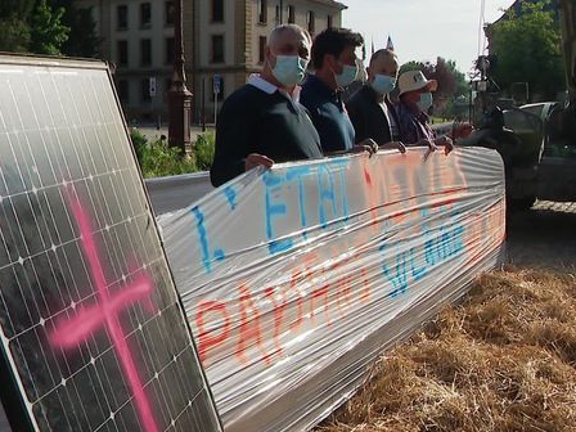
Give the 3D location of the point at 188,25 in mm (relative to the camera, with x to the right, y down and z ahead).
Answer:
(-8296, -15904, 69651)

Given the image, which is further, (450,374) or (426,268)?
(426,268)

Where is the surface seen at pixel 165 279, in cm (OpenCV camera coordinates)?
(-35, 18, 241)

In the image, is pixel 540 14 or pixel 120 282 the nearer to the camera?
pixel 120 282

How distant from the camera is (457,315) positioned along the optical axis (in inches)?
218

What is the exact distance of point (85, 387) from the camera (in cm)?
181

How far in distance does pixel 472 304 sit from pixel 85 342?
4.52 meters

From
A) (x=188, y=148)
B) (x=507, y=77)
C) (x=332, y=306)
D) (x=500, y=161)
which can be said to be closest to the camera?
(x=332, y=306)

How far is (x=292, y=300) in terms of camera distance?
11.9 feet

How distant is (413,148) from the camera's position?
17.9 feet

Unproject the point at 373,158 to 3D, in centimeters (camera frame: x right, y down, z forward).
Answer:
(48, -32, 468)

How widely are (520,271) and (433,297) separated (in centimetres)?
193

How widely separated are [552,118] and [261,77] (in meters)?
8.14

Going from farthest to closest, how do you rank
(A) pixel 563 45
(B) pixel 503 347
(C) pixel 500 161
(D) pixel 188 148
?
(D) pixel 188 148 > (A) pixel 563 45 > (C) pixel 500 161 > (B) pixel 503 347

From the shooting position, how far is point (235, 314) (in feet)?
10.4

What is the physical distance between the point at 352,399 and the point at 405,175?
1.67 meters

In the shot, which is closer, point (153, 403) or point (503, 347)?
point (153, 403)

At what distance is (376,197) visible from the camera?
15.4 feet

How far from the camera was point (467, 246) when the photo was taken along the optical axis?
6.44 metres

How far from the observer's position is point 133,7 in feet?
246

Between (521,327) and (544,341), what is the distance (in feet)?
0.77

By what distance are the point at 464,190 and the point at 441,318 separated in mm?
1493

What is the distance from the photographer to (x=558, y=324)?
5.33 m
